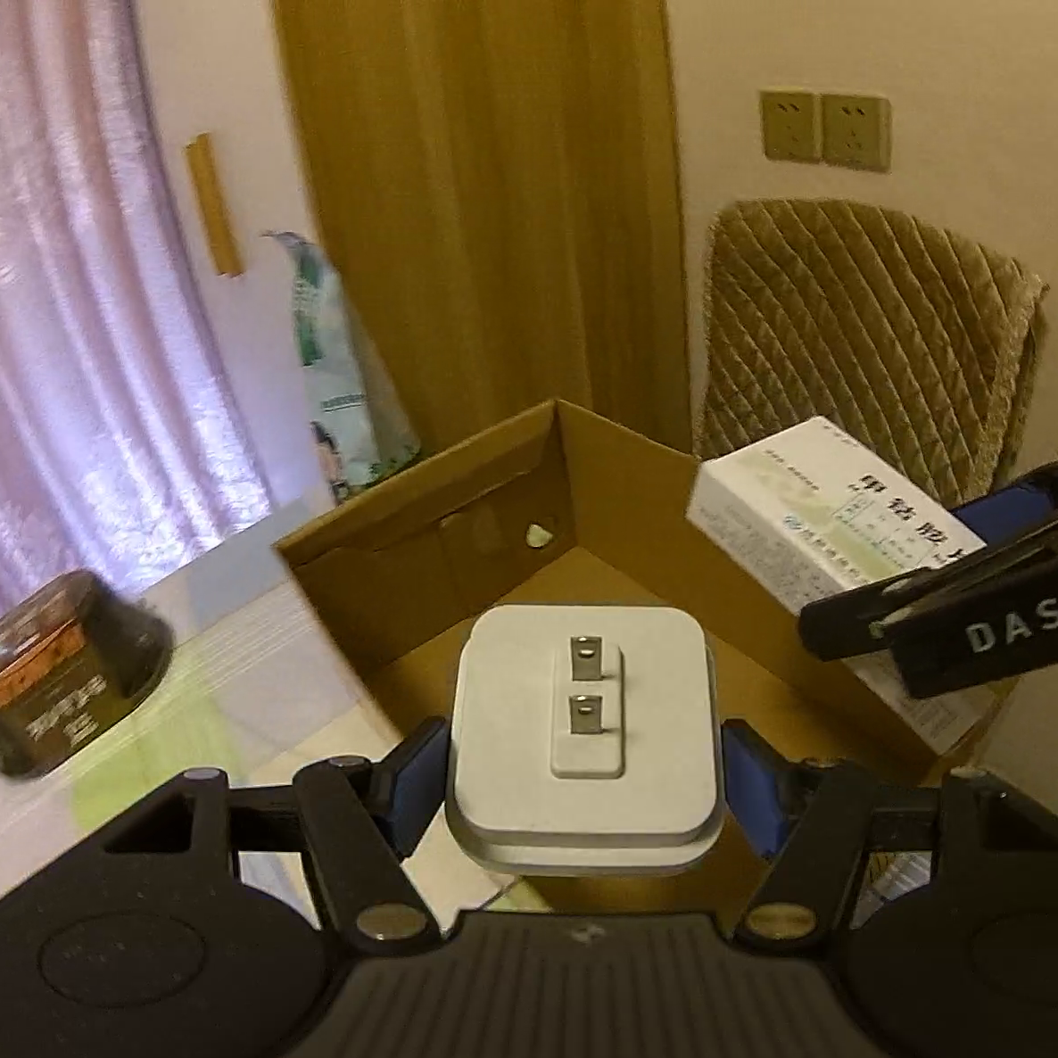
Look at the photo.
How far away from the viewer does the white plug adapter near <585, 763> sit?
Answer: 128mm
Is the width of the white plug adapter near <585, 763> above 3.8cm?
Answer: yep
